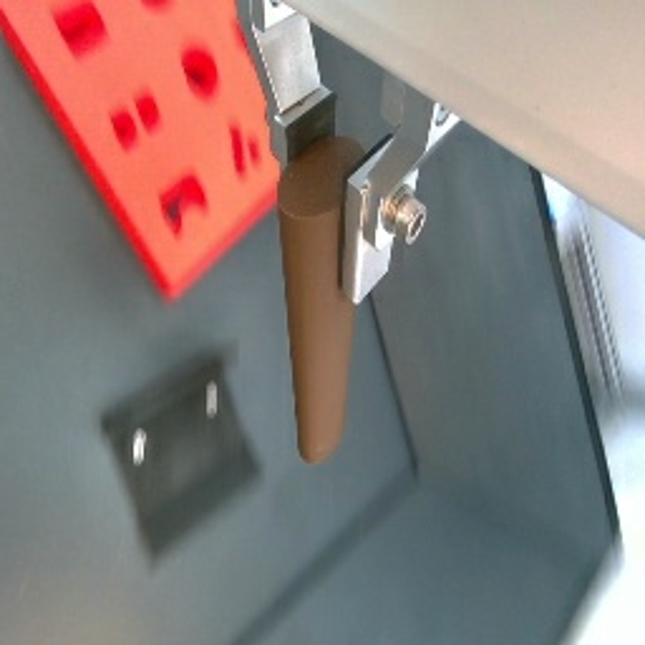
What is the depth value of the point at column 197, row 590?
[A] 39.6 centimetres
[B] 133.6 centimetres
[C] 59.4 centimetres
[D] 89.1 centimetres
A
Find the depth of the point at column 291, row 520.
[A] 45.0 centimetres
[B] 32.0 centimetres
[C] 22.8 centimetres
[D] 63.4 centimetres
A
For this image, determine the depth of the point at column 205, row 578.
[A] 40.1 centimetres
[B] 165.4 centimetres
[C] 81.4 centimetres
A
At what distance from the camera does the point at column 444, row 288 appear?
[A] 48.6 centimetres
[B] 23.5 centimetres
A
